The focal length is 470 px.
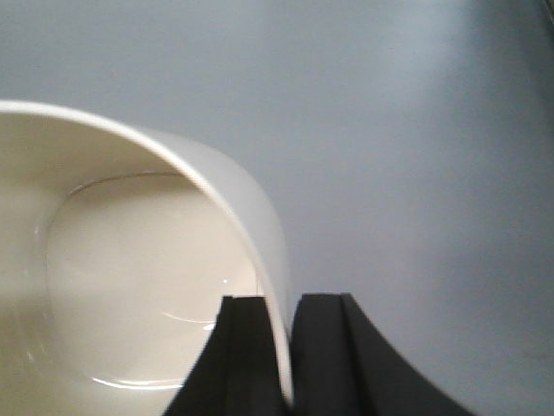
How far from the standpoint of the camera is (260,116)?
1551 millimetres

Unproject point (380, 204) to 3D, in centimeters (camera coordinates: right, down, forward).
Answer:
(29.3, -1.0, 134.5)

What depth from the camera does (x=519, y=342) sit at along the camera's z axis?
3.664 ft

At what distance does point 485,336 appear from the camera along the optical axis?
1.126 m

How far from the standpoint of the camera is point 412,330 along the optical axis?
1.137 m

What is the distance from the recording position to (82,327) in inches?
6.41

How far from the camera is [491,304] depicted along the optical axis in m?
1.171

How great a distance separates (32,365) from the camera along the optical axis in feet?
0.517

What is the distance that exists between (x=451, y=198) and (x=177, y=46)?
94.4 centimetres

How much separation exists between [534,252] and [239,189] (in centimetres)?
133.2

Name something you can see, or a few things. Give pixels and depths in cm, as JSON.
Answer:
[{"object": "white bin", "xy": [125, 274], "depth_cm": 16.5}, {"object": "grey floor", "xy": [440, 177], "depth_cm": 139.8}]

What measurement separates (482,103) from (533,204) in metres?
0.416

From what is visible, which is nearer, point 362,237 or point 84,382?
point 84,382

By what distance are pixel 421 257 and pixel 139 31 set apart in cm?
93.4

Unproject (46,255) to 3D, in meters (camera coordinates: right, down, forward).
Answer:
(-0.077, 0.016, 0.161)

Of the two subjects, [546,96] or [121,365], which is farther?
[546,96]

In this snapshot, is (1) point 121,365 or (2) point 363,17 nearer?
(1) point 121,365

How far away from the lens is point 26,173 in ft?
0.462
